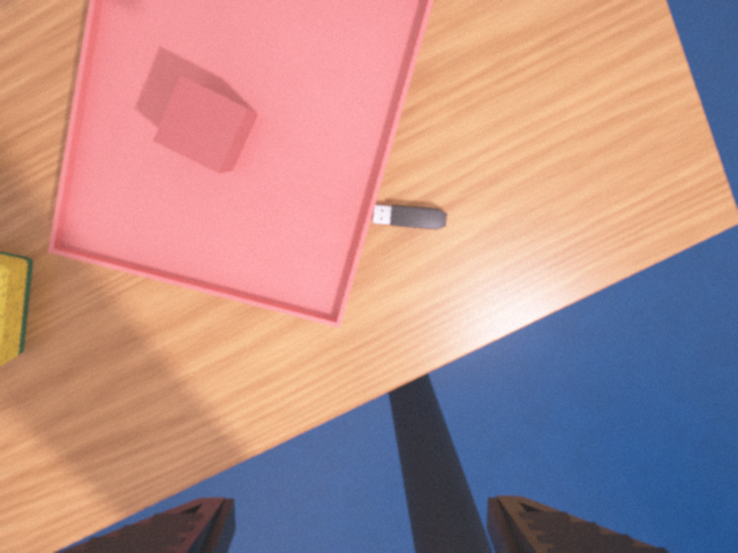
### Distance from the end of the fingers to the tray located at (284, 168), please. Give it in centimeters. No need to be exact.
29cm.

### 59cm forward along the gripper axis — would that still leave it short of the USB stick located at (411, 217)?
No.

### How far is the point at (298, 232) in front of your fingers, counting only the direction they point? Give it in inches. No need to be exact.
11in.

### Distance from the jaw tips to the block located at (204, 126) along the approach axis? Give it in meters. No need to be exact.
0.24m.

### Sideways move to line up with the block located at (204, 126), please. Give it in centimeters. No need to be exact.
Left: 9cm.

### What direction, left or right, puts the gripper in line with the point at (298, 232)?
Left.

